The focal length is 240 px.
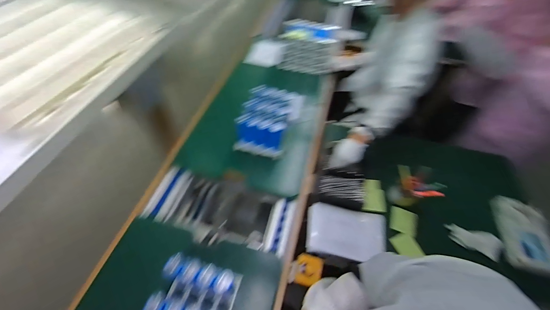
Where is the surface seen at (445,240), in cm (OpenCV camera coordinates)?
(59.2, 29.6, 84.7)

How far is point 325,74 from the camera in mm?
1336

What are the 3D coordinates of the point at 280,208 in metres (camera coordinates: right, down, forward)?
(0.019, 0.192, 0.874)

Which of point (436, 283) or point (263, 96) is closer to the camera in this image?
point (436, 283)

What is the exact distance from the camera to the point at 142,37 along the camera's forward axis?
38.4cm

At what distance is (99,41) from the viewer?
1.143 ft

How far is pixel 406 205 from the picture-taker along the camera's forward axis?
0.870 metres

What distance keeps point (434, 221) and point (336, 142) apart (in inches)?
17.59

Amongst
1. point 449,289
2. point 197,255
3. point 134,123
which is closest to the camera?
point 449,289

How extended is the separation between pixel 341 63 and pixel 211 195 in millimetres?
995

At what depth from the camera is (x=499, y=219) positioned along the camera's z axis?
86.5 cm

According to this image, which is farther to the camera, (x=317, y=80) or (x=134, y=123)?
(x=317, y=80)

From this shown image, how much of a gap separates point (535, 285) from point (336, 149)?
2.364 feet

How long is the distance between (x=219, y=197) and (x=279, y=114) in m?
0.634

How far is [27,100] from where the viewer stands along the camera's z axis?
0.285 meters

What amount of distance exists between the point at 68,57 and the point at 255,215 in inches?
43.52

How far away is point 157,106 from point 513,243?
4.180ft

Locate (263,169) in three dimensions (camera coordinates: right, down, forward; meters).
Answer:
(-0.046, 0.057, 0.989)

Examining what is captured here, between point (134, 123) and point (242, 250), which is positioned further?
point (134, 123)

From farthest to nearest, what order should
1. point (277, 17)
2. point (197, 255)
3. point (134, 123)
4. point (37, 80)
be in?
1. point (277, 17)
2. point (134, 123)
3. point (197, 255)
4. point (37, 80)

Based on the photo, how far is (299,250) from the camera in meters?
0.782

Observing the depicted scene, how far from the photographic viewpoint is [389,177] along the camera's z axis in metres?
0.893

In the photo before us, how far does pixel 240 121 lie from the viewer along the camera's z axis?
87.0 cm
